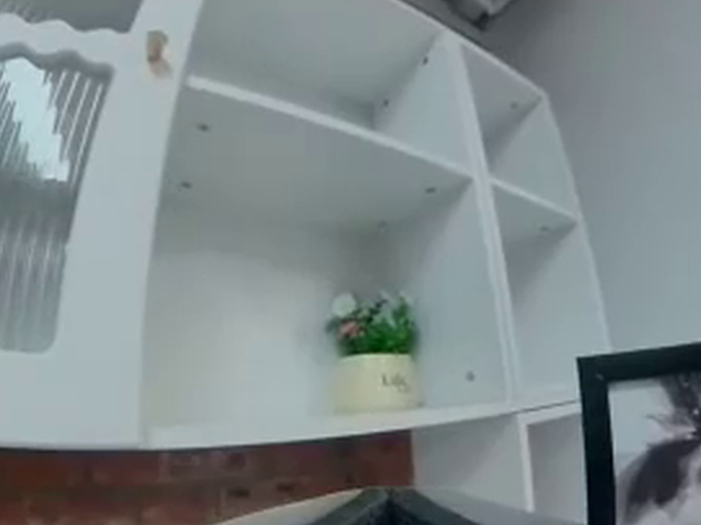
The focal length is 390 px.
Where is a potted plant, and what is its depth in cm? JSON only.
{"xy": [376, 334], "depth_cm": 54.7}
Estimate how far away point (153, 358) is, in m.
0.463
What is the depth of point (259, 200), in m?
0.548
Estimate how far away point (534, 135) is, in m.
0.782
